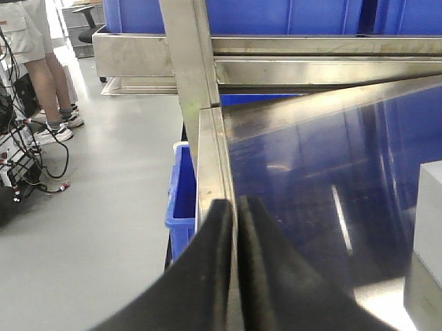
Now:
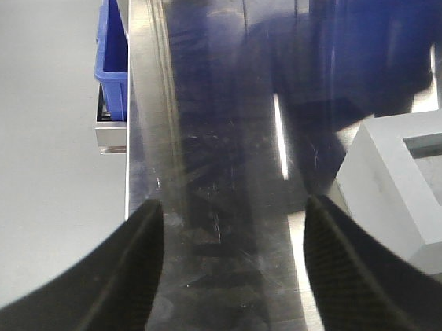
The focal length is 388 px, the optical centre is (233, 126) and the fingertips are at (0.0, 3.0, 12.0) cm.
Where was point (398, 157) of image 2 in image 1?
out of view
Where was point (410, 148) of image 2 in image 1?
out of view
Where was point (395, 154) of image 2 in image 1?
out of view
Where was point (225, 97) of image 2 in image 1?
[284, 191]
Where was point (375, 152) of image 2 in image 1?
[441, 188]
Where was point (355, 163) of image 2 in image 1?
[426, 214]
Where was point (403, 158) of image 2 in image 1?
out of view
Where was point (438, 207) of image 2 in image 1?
out of view
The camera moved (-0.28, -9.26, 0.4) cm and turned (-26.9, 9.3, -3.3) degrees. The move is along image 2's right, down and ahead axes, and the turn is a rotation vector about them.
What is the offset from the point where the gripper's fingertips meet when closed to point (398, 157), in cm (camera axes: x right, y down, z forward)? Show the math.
Same point in image 1: out of view, so can't triangulate
Estimated depth ~ 24.7 cm
Right of the camera = (x - centre x) * depth / focal length = (398 - 233) * 24.7 / 388 = 10.5 cm
Down from the camera = (y - centre y) * depth / focal length = (157 - 126) * 24.7 / 388 = 2.0 cm
From the fingertips = (right, down, depth) - fingertips = (10.5, 2.0, 24.7) - (0.0, 3.0, 12.0) = (10.5, -1.0, 12.7) cm
Between the fingers? no
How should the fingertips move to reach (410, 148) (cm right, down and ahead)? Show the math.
Same point in image 1: out of view, so can't triangulate
Estimated depth ~ 26.1 cm
Right of the camera = (x - centre x) * depth / focal length = (410 - 233) * 26.1 / 388 = 11.9 cm
Down from the camera = (y - centre y) * depth / focal length = (148 - 126) * 26.1 / 388 = 1.5 cm
From the fingertips = (right, down, depth) - fingertips = (11.9, 1.5, 26.1) - (0.0, 3.0, 12.0) = (11.9, -1.5, 14.1) cm
Between the fingers? no
